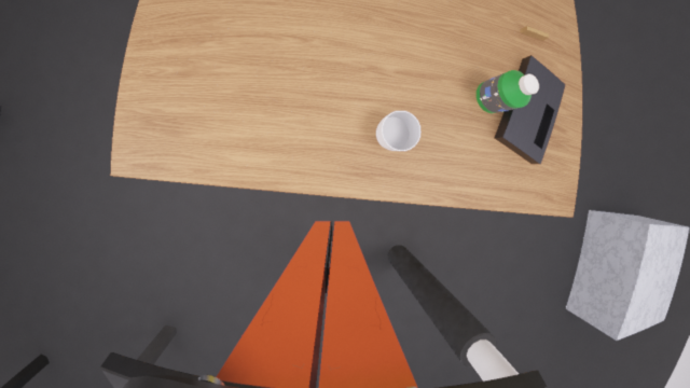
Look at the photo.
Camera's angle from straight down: 8°
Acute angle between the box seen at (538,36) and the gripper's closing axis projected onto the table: 2°
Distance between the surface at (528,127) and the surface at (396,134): 10.2 inches
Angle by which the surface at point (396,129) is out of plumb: 90°
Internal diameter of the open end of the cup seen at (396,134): 2.3 inches
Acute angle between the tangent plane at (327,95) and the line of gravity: 90°
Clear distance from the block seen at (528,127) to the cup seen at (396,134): 6.7 inches
